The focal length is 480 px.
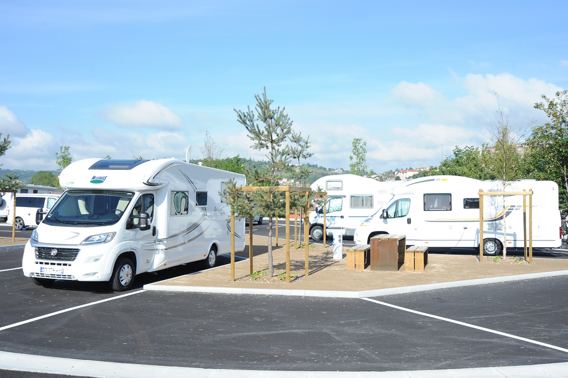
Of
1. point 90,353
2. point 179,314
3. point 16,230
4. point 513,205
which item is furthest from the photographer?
point 16,230

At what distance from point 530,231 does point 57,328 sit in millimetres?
13282

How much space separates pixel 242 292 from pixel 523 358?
18.5ft

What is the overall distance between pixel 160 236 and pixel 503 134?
12.7m

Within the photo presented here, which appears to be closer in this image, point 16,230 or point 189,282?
point 189,282

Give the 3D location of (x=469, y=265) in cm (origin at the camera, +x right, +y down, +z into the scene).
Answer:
(548, 226, 1414)

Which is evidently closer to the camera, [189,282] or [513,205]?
[189,282]

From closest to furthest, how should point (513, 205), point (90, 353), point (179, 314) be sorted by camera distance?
1. point (90, 353)
2. point (179, 314)
3. point (513, 205)

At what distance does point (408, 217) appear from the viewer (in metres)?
17.2

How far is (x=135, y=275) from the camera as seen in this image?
34.8 ft

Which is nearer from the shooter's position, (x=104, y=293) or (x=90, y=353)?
(x=90, y=353)

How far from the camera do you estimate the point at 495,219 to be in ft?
54.7

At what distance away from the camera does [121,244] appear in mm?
9887

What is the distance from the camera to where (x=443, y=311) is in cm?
855

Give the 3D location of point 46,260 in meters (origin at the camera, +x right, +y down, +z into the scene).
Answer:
(-4.74, 1.42, 9.58)

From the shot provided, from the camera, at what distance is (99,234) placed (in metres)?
9.69

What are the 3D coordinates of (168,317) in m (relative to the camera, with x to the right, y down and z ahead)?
(-1.93, 2.14, 8.00)

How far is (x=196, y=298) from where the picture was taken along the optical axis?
9508mm

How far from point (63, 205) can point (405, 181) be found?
1321 centimetres

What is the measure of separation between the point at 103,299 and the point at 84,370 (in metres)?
4.07

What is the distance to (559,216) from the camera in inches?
654

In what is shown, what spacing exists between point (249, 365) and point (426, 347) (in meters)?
2.42

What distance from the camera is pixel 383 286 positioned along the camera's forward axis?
419 inches
